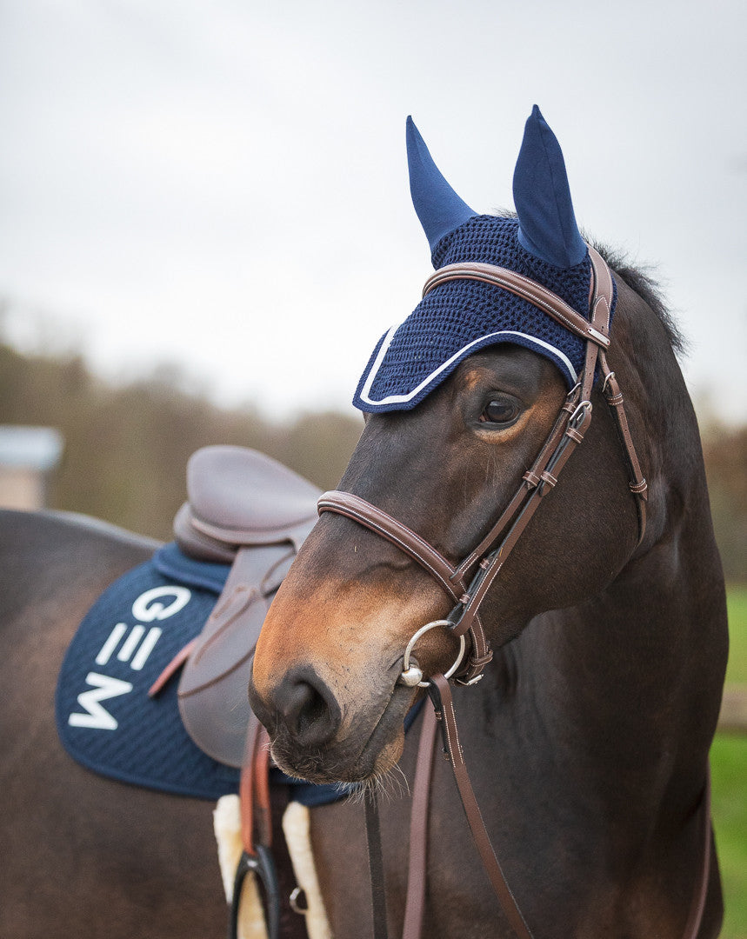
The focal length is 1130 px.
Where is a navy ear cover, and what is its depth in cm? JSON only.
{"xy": [546, 198], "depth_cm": 126.3}
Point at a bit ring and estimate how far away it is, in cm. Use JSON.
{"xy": [416, 671], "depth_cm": 120.6}
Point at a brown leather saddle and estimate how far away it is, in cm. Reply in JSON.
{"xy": [258, 559], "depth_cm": 183.7}
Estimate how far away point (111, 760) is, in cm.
172.3
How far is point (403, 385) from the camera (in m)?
1.26
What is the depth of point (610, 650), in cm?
144.0
